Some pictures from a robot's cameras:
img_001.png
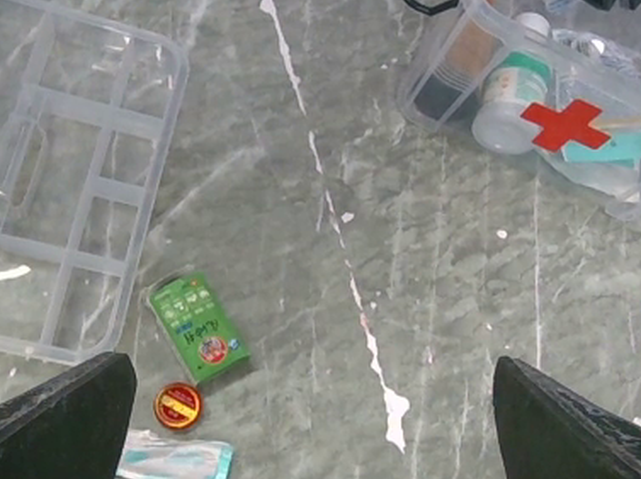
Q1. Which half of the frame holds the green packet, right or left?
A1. left

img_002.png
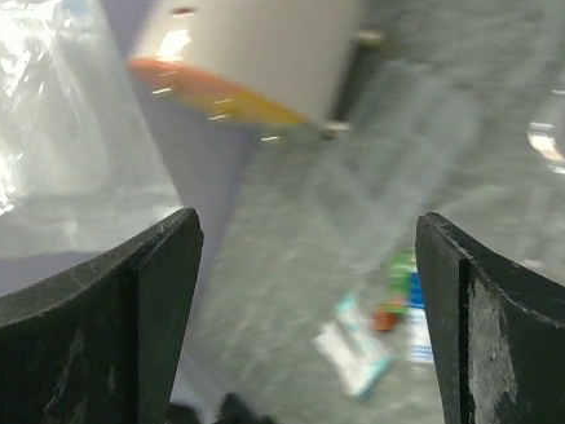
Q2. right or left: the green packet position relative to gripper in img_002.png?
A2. right

